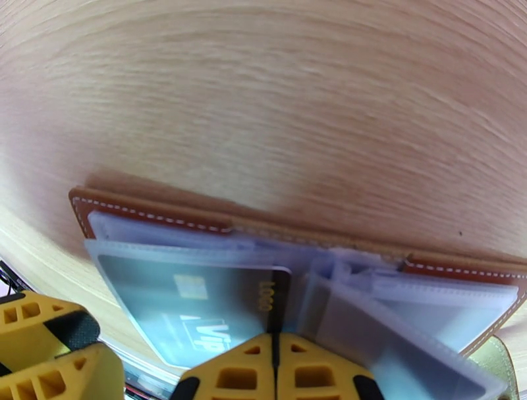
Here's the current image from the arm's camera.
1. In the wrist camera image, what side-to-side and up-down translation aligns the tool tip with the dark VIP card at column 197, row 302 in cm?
Shift it 2.4 cm to the left and 2.3 cm up.
